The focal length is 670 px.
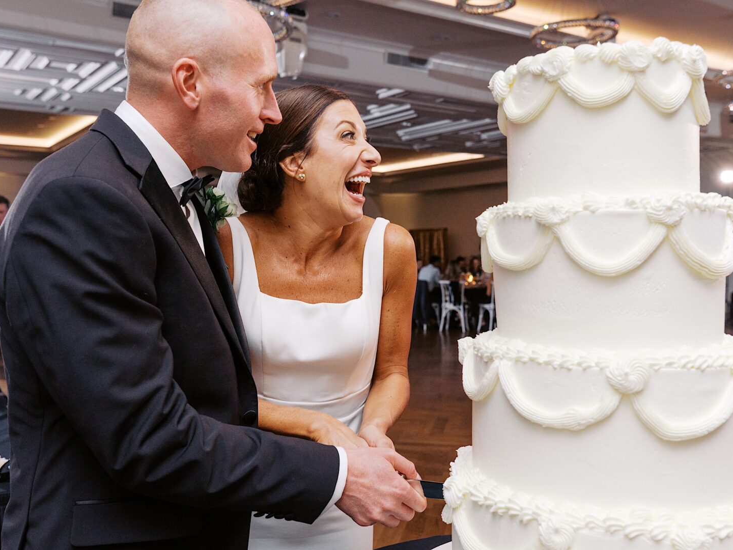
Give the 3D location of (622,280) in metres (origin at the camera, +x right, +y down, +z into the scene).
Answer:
(0.46, 0.01, 1.23)

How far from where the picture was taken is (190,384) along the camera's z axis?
1.18 m

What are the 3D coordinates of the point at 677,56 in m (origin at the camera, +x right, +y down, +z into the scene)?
(0.57, -0.40, 1.25)

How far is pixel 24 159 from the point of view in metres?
13.3

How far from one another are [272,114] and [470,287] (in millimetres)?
12326

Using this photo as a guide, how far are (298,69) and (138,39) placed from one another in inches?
288

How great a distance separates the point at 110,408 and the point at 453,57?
9.67 m

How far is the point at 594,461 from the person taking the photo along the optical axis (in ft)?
4.04

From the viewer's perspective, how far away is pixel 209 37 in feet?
3.86

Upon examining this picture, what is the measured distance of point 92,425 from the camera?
3.31ft

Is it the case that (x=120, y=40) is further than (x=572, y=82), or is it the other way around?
(x=120, y=40)

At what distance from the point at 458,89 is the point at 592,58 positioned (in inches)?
364

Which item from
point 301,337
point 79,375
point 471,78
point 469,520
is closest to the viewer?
point 79,375

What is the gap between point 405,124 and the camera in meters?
11.7

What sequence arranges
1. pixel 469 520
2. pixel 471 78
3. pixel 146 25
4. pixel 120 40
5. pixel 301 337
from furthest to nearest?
pixel 471 78 → pixel 120 40 → pixel 301 337 → pixel 469 520 → pixel 146 25

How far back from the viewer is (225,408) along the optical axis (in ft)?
4.07

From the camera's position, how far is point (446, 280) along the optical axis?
13.4 metres

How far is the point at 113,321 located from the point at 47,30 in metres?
7.13

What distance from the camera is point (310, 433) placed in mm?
1650

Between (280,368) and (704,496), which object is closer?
(704,496)

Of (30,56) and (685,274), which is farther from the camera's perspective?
(30,56)

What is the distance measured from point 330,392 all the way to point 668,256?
982mm

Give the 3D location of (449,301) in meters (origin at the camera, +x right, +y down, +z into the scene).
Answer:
(1.68, 0.53, 13.75)
